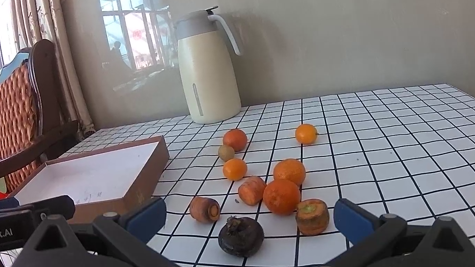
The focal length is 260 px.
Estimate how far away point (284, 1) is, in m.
0.599
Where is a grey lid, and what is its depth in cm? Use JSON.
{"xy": [196, 23], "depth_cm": 54.3}
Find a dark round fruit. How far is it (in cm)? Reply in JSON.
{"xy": [240, 237], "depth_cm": 22.2}
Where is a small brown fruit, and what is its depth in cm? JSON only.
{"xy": [204, 209], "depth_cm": 27.2}
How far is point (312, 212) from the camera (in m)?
0.234
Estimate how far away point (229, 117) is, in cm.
62.6
